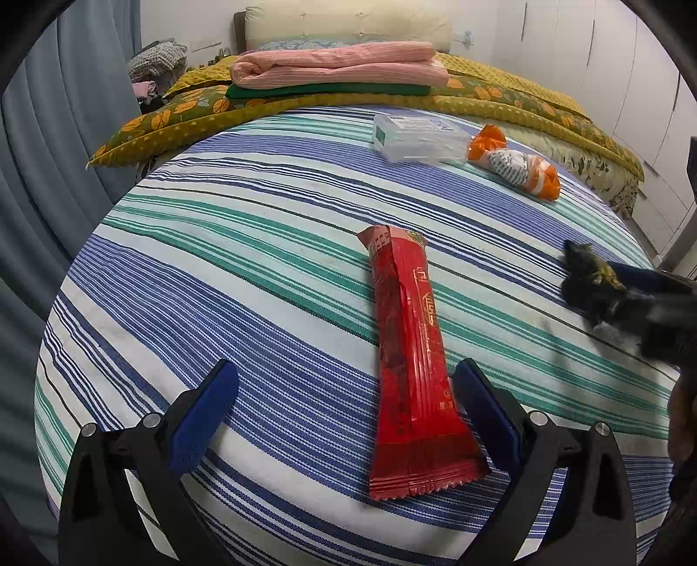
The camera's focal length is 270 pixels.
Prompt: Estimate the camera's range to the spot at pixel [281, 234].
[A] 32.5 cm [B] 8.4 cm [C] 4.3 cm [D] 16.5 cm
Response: D

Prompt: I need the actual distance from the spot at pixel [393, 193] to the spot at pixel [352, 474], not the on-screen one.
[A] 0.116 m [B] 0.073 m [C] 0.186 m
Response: C

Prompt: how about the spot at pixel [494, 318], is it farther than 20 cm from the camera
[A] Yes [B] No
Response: B

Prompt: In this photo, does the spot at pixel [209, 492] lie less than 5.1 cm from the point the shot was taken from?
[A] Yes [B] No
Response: B

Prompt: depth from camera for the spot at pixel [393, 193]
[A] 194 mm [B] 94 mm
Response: A

